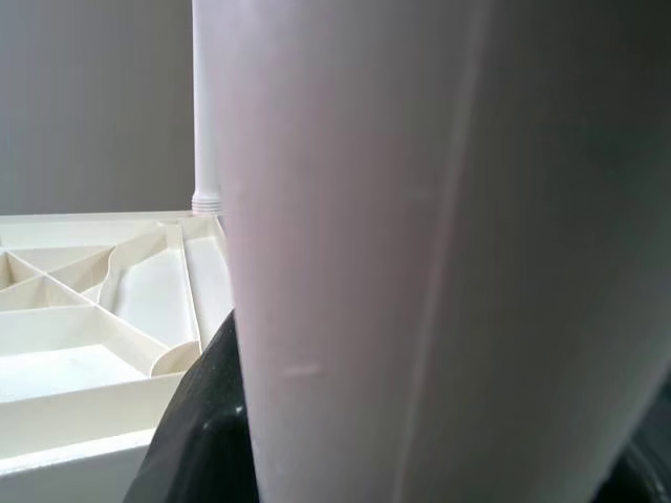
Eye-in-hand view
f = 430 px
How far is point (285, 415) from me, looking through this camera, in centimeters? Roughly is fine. 6 cm
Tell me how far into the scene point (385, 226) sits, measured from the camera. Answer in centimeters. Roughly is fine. 5 cm
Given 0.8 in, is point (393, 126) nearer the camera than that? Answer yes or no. No
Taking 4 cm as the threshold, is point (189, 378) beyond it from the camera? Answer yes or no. Yes
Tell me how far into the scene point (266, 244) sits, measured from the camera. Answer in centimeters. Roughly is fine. 6 cm
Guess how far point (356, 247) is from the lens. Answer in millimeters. 55 mm
